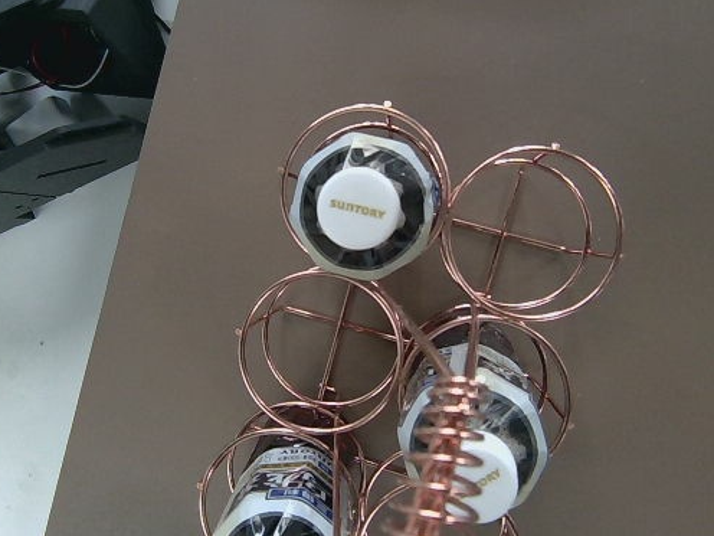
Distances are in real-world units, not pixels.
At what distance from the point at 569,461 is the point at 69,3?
1.472 ft

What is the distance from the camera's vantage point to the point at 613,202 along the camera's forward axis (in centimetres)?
43.7

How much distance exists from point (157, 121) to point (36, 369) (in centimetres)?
27.2

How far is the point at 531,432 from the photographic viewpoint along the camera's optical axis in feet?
0.981

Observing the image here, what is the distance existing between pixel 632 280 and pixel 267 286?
24.6cm

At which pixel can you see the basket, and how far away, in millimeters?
[531,224], 454 millimeters

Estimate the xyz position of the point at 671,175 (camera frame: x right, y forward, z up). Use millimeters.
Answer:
(204, 446, 60)

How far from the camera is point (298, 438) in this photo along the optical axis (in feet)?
1.258

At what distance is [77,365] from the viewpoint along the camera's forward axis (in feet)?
1.913

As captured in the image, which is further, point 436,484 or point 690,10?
point 690,10

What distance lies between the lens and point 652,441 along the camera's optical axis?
45.5 centimetres

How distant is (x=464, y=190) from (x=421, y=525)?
24.8 centimetres

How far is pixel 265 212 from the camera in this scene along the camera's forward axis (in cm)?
46.6

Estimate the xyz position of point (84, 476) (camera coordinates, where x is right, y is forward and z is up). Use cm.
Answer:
(-20.1, 48.5, -15.4)

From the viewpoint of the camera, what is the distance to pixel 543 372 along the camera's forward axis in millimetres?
453

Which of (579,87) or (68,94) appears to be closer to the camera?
(579,87)

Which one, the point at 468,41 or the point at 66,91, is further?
the point at 66,91

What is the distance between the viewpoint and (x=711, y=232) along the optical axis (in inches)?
17.55
